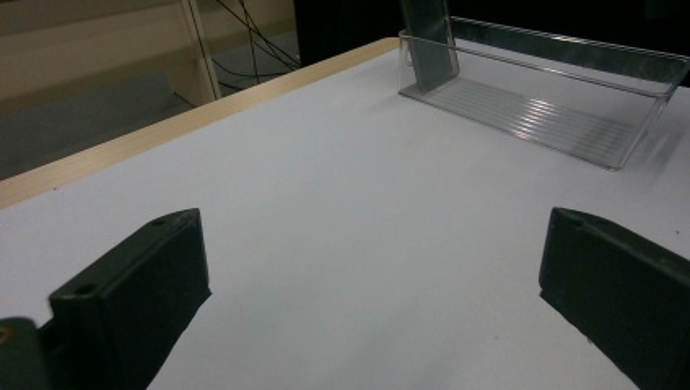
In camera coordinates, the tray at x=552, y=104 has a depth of 36.5 cm.
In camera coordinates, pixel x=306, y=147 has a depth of 36.7 cm.
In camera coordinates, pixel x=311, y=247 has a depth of 26.2 cm.
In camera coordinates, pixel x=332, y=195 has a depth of 30.7 cm.
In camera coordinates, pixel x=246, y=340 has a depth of 20.8 cm.
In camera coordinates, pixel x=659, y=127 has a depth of 38.1 cm.
